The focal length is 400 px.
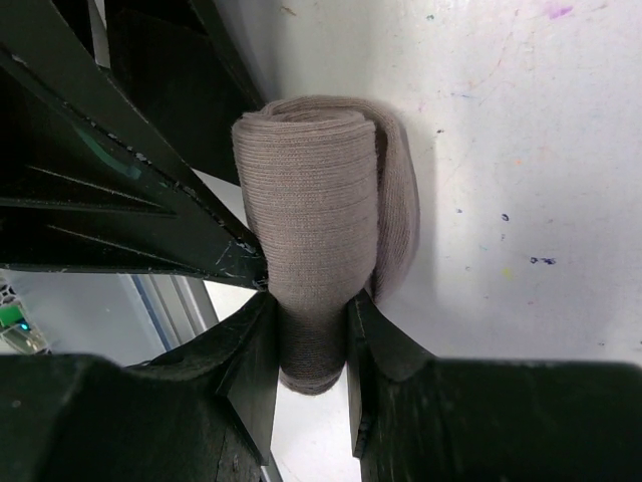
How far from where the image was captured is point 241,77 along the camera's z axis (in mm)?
128

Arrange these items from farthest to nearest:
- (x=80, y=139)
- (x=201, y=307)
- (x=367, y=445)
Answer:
(x=201, y=307)
(x=80, y=139)
(x=367, y=445)

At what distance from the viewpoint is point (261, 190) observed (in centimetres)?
10.4

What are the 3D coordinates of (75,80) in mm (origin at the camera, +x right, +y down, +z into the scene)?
(-51, -32, 78)

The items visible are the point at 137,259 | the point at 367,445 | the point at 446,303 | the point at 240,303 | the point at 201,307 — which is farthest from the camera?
the point at 201,307

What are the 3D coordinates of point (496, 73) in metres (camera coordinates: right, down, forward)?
(0.042, -0.041, 0.098)

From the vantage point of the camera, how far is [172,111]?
139 millimetres

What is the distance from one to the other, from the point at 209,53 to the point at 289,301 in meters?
0.081

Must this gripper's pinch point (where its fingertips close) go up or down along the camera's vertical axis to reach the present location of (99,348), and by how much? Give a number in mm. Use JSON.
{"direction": "down", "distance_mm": 102}

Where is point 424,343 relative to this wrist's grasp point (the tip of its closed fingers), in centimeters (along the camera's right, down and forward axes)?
(4.2, 2.2, 0.3)

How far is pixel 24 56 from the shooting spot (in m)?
0.070

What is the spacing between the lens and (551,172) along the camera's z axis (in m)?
0.101

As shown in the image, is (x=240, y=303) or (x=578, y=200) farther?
(x=240, y=303)

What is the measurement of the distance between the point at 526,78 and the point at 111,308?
35.6 centimetres

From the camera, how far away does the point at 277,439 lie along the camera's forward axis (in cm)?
27.3

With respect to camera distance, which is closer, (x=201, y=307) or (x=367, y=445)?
(x=367, y=445)

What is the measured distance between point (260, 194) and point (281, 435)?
0.712ft

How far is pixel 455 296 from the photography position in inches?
5.29

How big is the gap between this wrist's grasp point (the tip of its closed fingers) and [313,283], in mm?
38

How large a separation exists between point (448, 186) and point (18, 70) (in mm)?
105

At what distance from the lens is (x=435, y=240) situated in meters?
0.130

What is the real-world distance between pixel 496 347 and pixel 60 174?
0.140m

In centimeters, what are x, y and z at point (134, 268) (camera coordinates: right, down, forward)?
(-5.6, 0.9, 11.4)

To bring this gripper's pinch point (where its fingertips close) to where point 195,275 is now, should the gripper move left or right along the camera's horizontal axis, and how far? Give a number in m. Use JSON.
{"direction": "left", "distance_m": 0.035}

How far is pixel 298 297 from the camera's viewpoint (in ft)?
0.372

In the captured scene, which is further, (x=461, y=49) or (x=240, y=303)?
(x=240, y=303)

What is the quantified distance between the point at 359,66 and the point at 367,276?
64mm
